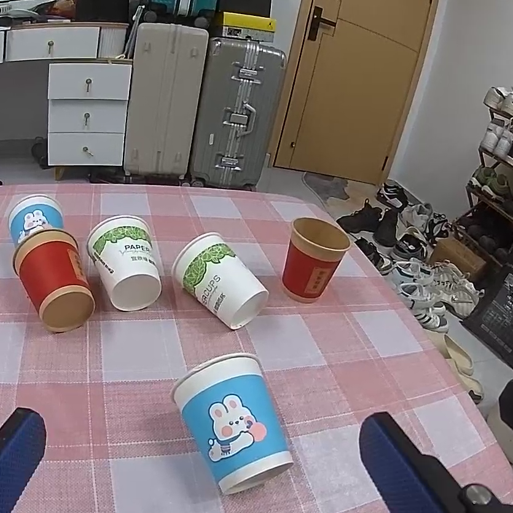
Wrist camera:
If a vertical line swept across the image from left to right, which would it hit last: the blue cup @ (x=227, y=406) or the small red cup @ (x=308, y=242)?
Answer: the small red cup
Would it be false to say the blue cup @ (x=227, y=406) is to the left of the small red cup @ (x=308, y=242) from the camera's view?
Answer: no
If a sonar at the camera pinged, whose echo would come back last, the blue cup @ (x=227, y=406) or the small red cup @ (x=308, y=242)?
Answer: the small red cup
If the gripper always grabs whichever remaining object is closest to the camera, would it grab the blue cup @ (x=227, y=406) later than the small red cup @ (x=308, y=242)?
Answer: no
